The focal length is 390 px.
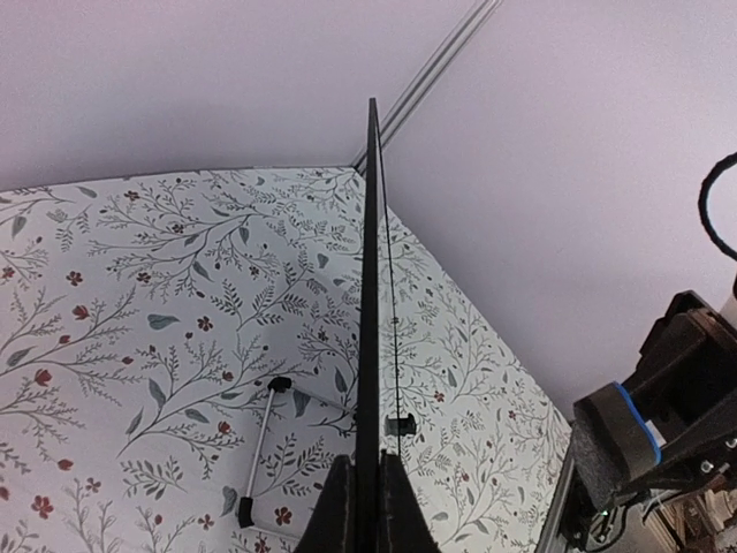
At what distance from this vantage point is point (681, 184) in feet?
1.655

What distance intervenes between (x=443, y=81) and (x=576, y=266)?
44.3 centimetres

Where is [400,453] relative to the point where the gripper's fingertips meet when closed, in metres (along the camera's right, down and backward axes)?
(0.038, 0.145, -0.300)

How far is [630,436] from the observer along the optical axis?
107 millimetres

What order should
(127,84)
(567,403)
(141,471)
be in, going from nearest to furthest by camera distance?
(141,471) → (127,84) → (567,403)

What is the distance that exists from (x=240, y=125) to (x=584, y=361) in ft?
2.396

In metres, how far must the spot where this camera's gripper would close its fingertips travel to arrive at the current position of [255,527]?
0.251

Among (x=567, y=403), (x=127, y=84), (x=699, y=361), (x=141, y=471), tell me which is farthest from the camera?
(x=567, y=403)

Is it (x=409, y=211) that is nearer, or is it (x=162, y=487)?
(x=162, y=487)

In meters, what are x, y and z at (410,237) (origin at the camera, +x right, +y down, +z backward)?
(0.088, -0.065, -0.756)

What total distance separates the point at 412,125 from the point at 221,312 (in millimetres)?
577

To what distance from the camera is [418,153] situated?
78.7 cm

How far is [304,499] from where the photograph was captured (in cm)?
30.9

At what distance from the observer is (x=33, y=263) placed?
28.5cm

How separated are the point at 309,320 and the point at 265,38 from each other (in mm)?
361

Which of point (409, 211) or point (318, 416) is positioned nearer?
point (318, 416)

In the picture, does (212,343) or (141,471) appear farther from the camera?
(212,343)

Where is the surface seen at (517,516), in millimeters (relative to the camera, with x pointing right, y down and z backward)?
(204, 328, -428)

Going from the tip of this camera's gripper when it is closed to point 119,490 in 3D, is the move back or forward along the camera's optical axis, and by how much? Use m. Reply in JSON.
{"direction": "forward", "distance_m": 0.131}

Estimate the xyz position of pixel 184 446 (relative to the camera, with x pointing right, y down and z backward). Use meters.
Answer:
(-0.149, 0.145, -0.281)

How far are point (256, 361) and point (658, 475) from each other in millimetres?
352

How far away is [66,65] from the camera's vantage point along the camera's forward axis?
10.70 inches

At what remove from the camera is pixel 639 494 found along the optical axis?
1.386 feet

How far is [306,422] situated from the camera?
36.8 centimetres

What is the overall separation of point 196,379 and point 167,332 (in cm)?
5.4

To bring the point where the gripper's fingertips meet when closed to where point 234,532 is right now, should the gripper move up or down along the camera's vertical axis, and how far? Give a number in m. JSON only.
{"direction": "down", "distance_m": 0.157}

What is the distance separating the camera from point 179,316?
35.9 centimetres
